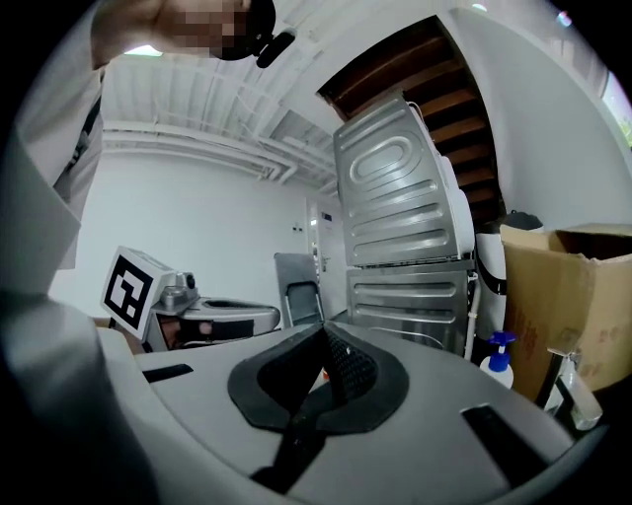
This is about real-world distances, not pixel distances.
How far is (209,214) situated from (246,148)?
2.854 feet

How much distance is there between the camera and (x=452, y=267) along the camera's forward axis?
0.383 meters

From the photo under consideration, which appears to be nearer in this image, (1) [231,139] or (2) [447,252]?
(2) [447,252]

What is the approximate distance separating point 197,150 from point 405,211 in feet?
7.430

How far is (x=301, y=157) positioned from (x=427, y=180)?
1671mm

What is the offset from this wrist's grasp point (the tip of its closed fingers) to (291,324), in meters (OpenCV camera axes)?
(-0.331, 0.834, 1.540)

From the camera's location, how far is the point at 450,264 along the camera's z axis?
0.387 metres

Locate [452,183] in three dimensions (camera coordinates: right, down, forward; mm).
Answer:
(520, -263, 439)

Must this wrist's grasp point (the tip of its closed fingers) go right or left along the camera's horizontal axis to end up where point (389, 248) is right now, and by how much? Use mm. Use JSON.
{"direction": "right", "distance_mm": 277}

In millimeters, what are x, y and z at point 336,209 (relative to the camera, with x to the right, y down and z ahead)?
(321, -826, 2909)

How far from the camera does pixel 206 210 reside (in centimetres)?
143.9

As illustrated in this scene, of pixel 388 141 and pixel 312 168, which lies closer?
pixel 388 141

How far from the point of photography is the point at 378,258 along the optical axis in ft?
1.906

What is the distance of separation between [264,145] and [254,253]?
1.361 meters

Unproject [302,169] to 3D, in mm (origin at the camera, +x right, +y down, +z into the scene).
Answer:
(-291, -1354, 2274)

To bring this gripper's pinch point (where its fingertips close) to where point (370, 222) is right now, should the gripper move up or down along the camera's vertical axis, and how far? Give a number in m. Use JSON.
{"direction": "up", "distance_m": 0.174}

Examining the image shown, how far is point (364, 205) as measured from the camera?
63.3 centimetres

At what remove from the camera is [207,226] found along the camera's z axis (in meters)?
1.431

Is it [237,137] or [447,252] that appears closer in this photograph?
[447,252]

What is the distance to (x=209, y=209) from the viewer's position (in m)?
1.462

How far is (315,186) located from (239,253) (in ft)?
5.940

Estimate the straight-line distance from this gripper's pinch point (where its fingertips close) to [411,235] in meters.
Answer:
0.520

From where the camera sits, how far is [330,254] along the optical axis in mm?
2621

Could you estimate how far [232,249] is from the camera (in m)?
1.585

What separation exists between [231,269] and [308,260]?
3.342ft

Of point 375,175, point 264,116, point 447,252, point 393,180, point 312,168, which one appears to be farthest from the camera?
point 312,168

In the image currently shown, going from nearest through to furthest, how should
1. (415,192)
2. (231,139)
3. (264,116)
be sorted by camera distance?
(415,192), (264,116), (231,139)
